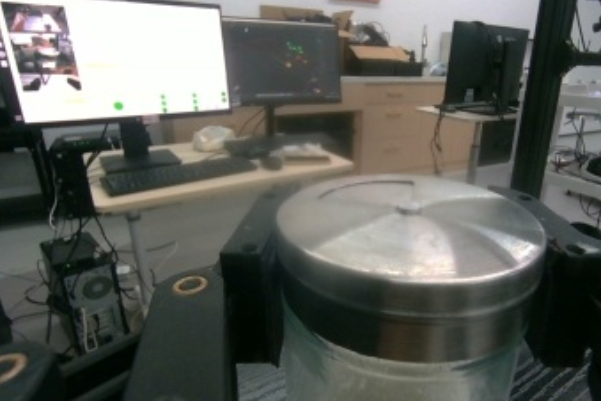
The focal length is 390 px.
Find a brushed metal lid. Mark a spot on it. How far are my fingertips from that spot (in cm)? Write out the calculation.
Where the fingertips would meet: at (386, 214), depth ≈ 11.4 cm
Brushed metal lid: at (412, 251), depth ≈ 7.2 cm
Ahead = object depth - fingertip depth = 7.2 - 11.4 = -4.2 cm
Right of the fingertips ≈ 0.1 cm
Down from the fingertips ≈ 0.4 cm
Distance = √(ahead² + right² + down²) = √((-4.2)² + 0.1² + 0.4²) = 4.2 cm
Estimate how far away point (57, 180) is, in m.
2.212
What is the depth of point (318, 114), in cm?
259.8
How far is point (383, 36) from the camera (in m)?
2.953
